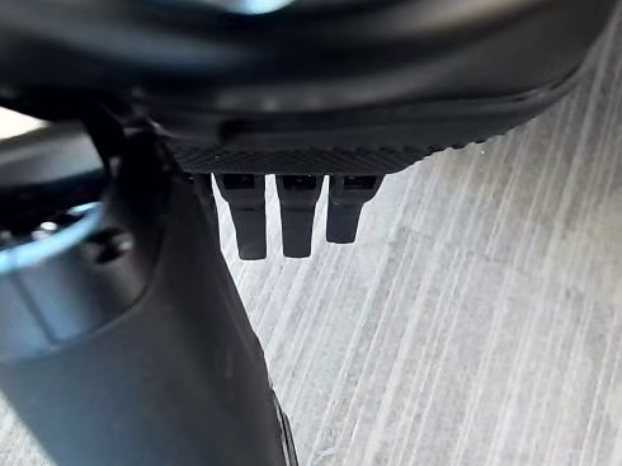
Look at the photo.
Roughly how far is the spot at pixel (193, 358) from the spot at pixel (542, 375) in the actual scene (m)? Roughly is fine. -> about 0.61 meters
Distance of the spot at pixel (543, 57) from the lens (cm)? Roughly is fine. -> about 5 centimeters
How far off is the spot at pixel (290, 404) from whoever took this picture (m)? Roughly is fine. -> about 0.54 meters
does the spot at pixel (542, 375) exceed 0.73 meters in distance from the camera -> no
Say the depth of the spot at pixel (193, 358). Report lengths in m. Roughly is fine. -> about 0.06 meters
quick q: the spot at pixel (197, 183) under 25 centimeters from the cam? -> yes
